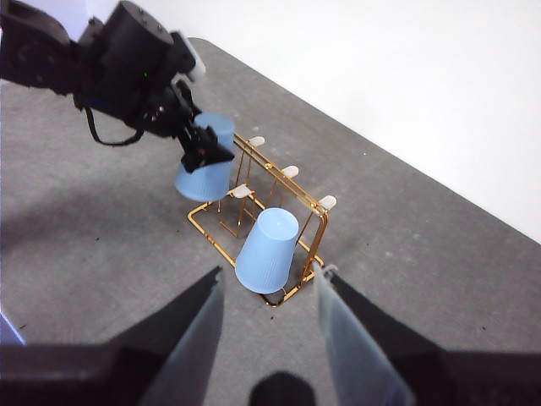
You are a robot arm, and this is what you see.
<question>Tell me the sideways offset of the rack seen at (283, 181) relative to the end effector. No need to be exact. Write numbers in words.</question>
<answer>right nine millimetres</answer>
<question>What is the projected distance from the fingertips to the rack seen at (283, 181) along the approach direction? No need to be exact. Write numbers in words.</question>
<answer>three hundred ninety-six millimetres</answer>
